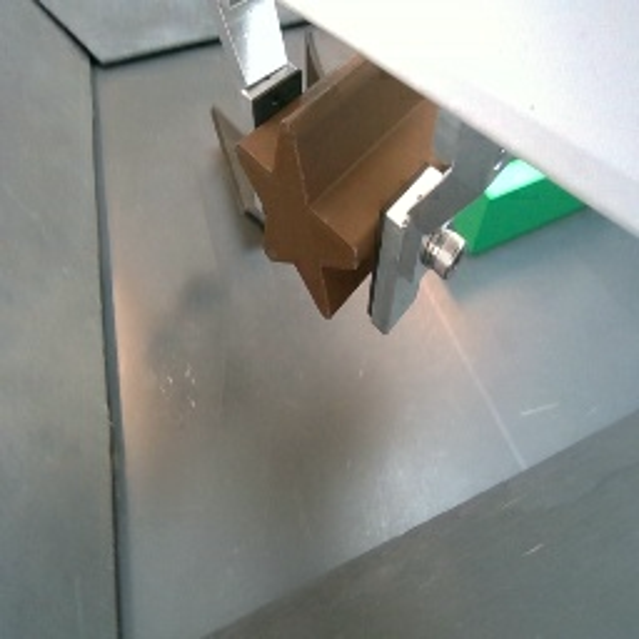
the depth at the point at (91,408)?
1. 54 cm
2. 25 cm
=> 2
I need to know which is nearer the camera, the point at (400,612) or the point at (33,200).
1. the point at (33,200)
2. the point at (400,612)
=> 2
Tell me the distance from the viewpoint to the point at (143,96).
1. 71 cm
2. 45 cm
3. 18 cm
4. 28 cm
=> 2
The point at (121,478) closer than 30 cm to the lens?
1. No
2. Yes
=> 2
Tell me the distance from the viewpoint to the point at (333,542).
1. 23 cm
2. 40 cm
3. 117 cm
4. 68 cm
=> 1
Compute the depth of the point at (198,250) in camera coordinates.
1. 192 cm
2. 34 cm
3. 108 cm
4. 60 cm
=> 2
